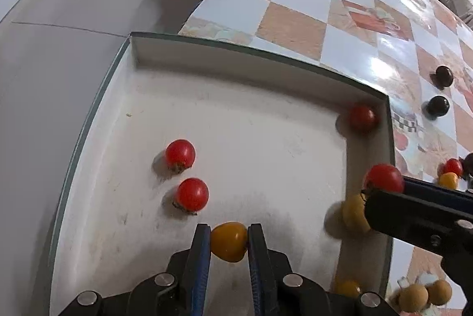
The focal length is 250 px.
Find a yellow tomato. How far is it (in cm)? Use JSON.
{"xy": [228, 241], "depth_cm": 11.5}
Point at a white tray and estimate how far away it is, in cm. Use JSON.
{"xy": [248, 58], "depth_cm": 17.1}
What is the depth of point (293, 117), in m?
0.189
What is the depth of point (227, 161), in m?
0.174
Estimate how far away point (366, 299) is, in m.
0.065
